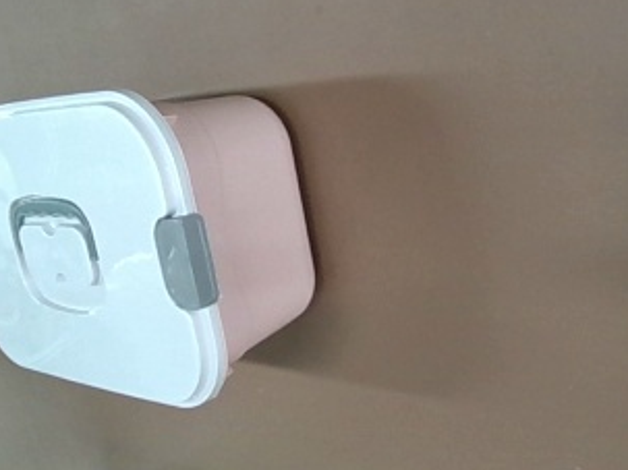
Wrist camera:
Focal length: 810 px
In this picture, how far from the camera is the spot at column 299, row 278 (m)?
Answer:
0.666 m
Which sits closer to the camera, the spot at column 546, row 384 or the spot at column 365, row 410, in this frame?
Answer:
the spot at column 546, row 384
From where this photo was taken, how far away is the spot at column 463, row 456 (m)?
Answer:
0.643 m
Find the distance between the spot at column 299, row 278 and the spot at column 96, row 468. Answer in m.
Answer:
0.566 m
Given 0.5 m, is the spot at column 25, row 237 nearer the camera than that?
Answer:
no
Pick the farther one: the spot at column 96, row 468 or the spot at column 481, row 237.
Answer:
the spot at column 96, row 468
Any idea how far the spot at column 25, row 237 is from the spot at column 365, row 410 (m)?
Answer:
0.324 m
